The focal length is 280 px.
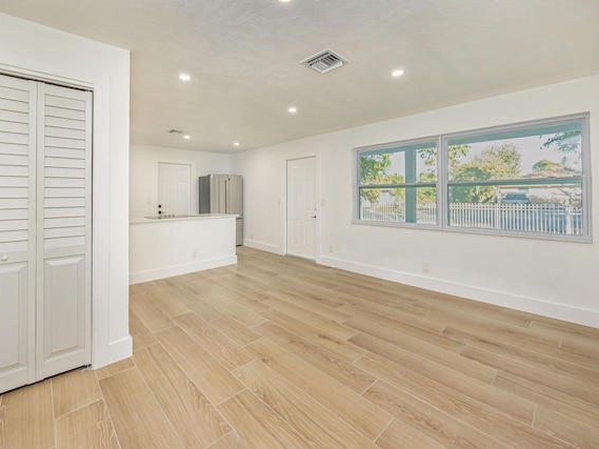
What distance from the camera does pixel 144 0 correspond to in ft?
5.43

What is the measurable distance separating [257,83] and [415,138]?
7.90ft

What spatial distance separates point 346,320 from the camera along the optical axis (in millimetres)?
2926

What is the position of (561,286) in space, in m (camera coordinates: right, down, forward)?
(2.76, 0.66, 3.07)

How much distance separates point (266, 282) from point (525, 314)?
123 inches

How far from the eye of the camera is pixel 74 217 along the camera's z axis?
6.33ft

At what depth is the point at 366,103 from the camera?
11.7 feet

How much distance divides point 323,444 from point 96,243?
199 cm

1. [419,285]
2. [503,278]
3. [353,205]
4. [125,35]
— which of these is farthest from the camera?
[353,205]

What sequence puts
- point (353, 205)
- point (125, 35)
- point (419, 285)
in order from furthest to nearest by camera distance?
point (353, 205)
point (419, 285)
point (125, 35)

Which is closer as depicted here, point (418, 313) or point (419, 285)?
point (418, 313)

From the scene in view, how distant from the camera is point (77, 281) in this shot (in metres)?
1.95

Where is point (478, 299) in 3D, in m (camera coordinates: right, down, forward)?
(2.20, 0.92, 3.55)

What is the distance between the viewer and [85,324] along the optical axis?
1986 millimetres

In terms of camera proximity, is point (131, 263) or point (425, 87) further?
point (131, 263)

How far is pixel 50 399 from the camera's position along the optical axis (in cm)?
168

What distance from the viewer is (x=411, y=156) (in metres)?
4.19

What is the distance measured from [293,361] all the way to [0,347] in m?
1.93

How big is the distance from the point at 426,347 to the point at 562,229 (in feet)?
6.86

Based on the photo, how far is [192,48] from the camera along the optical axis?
222 cm

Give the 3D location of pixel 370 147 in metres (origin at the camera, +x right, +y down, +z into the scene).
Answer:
(1.14, -1.26, 4.60)

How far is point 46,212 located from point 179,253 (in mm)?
2718

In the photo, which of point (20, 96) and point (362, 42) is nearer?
point (20, 96)
